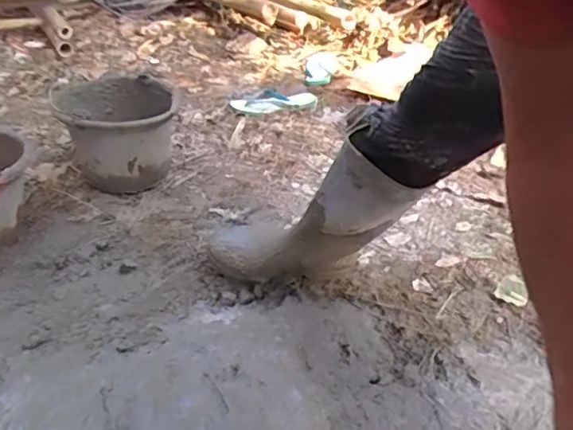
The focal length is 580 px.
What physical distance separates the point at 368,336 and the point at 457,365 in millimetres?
147

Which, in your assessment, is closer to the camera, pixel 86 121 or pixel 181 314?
pixel 181 314

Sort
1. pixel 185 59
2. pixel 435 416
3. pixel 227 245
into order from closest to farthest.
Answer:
pixel 435 416
pixel 227 245
pixel 185 59

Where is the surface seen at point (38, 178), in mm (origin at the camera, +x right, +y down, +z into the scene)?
(-633, -92, 1459)

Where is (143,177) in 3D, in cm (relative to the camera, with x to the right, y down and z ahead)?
(-33.7, -8.7, 135.5)

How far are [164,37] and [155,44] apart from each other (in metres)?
0.089

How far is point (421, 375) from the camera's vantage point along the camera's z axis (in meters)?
0.875

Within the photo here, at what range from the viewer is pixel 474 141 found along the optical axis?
2.284 feet

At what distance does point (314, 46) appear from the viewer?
235.0 cm

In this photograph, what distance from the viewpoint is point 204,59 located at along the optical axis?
2.406m

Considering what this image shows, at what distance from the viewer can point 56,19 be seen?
2410 mm

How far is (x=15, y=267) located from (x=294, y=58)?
1.448 meters

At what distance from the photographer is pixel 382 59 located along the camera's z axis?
2093 mm

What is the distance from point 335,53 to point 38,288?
5.063ft

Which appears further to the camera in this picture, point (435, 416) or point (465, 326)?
point (465, 326)

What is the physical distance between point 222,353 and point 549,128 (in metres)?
0.724

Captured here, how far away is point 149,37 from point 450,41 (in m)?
2.235

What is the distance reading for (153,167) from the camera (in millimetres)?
1396

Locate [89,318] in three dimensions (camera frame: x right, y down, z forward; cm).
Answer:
(-35.1, 18.5, 102.1)

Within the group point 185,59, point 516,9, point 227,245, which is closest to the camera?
point 516,9

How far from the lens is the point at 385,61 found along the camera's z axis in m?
2.068

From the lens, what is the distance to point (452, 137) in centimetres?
69.7

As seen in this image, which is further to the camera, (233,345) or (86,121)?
(86,121)
